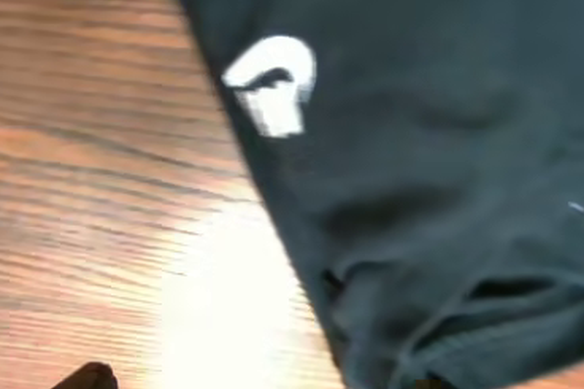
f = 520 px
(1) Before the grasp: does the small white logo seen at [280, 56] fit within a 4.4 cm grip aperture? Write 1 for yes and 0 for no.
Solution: 1
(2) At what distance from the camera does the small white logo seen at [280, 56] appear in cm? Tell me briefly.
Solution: Approximately 15.7 cm.
